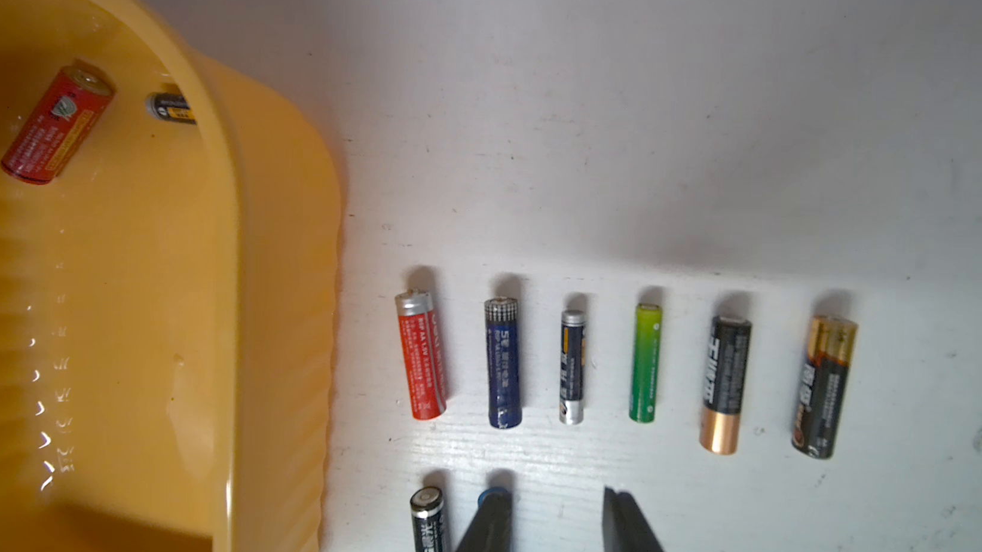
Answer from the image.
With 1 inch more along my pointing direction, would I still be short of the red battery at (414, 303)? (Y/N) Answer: Y
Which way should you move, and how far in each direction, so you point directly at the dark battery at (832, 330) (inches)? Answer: Right by 3.9 inches, up by 0.4 inches
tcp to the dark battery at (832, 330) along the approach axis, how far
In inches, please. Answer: Around 2.3 inches
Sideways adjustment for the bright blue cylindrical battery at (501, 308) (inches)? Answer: Left by 0.8 inches
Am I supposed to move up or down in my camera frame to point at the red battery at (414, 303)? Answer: Up
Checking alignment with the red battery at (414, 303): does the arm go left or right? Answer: Left
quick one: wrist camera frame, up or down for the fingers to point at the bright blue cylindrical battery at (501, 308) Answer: Up
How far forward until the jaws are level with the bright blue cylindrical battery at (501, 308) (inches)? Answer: Around 2.6 inches
